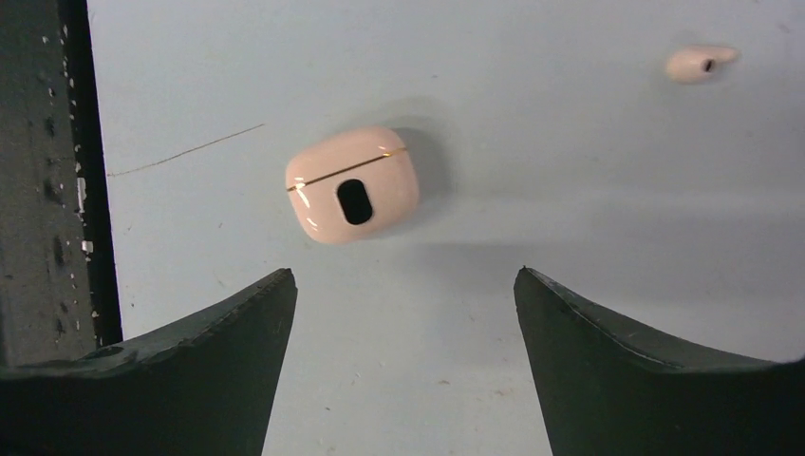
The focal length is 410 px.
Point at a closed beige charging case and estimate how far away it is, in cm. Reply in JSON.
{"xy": [352, 184], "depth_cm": 16.7}
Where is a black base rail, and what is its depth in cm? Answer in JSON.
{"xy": [47, 171], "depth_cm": 18.2}
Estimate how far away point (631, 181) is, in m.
0.191
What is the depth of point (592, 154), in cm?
18.9
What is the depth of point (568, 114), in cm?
18.5
